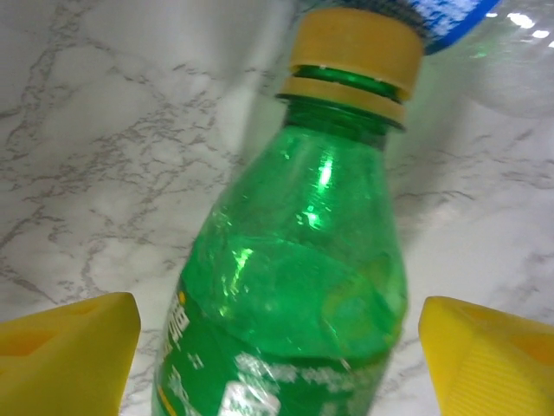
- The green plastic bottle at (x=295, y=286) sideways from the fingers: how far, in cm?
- Maybe 0.3 centimetres right.
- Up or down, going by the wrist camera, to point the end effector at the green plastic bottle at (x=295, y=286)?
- Move up in the image.
